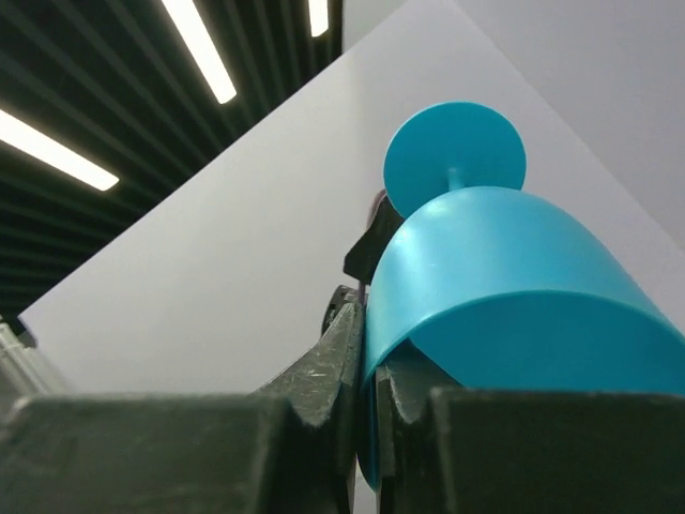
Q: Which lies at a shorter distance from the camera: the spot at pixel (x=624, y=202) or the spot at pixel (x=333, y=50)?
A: spot at pixel (x=624, y=202)
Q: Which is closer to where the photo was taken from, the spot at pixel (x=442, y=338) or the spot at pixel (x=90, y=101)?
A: spot at pixel (x=442, y=338)
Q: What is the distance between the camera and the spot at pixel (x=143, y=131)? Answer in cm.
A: 280.9
